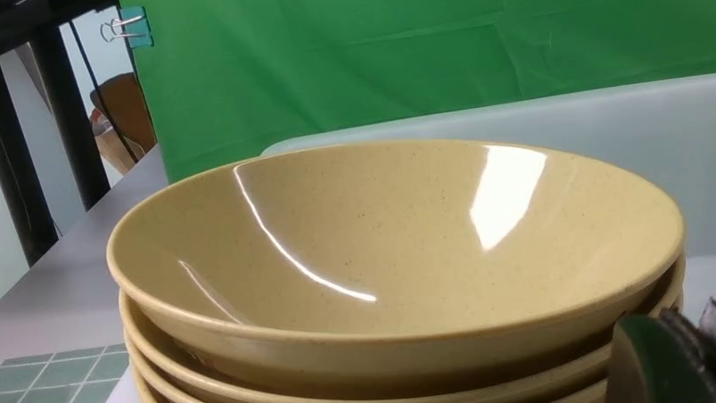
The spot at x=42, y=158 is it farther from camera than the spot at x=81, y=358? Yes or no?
yes
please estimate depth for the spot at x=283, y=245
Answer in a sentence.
Its depth is about 38.1 centimeters.
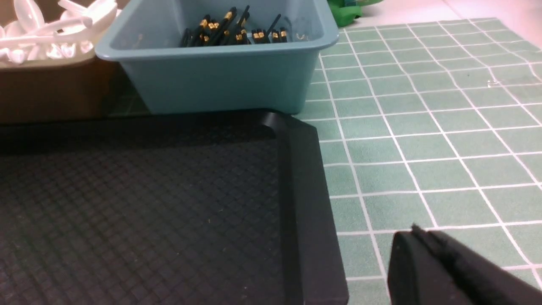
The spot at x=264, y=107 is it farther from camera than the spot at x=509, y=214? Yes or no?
yes
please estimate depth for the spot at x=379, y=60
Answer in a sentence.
Its depth is about 53.6 centimeters.
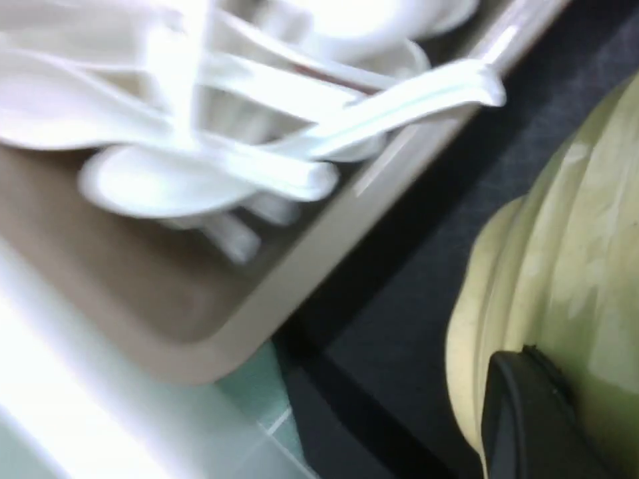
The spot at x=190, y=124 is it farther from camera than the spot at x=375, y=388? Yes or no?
no
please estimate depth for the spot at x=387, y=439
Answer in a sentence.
Its depth is about 29.1 centimeters.
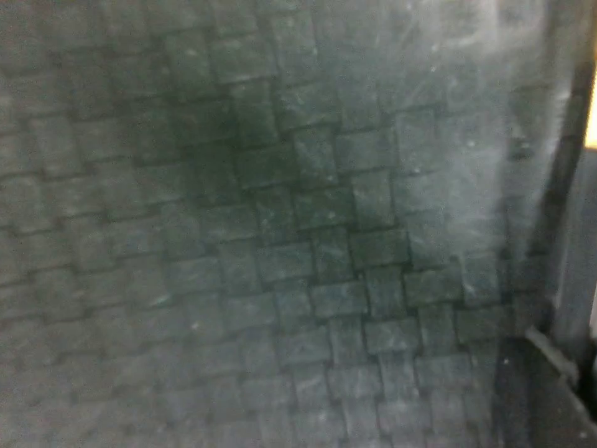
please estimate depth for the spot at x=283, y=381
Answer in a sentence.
Its depth is about 14.3 centimeters.
